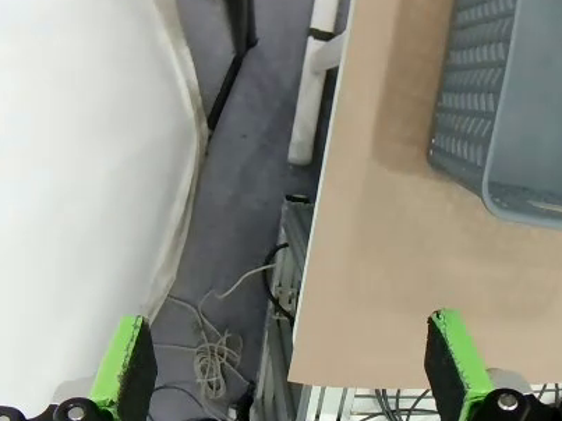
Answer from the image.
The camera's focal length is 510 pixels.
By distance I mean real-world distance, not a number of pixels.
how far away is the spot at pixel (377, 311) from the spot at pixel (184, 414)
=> About 3.9 feet
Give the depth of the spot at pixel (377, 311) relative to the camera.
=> About 1.5 feet
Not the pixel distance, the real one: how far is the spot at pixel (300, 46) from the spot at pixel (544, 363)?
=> About 3.2 feet
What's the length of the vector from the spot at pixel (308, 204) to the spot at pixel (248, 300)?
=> About 1.1 feet
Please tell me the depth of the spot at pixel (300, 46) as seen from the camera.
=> About 4.1 feet
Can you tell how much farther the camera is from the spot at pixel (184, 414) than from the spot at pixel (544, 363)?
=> About 3.2 feet
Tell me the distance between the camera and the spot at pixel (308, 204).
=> About 4.1 feet
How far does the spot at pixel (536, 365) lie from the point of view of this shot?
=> About 1.6 feet
